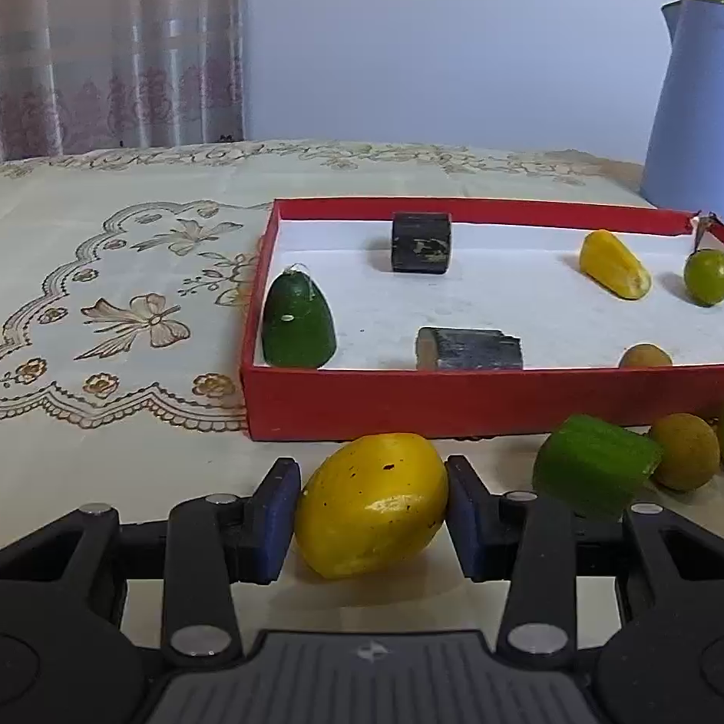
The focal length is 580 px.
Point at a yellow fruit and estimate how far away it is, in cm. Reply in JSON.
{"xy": [371, 501], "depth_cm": 12.8}
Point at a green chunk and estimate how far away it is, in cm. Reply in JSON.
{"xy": [593, 464], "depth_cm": 17.0}
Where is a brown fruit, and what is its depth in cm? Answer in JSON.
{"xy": [685, 461], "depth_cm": 18.3}
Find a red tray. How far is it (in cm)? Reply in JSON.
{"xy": [529, 395], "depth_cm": 20.6}
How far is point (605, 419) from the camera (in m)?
0.217
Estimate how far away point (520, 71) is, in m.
1.110
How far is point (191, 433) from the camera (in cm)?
21.3
